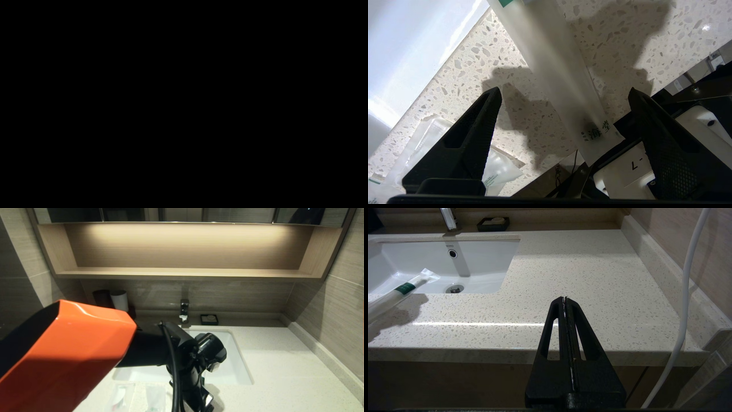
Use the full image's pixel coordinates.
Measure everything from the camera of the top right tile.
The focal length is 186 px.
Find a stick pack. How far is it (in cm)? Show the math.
Pixel: (561, 70)
Endpoints: (539, 81), (581, 56)
Size in the image = √((581 - 539)² + (81 - 56)²) = 49 px
True size ≈ 3.4 cm
Depth = focal length × true size / size in the image = 186 × 3.4 / 49 = 12.9 cm
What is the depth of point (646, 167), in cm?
24.6
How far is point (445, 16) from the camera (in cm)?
23.5
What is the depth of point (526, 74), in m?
0.133
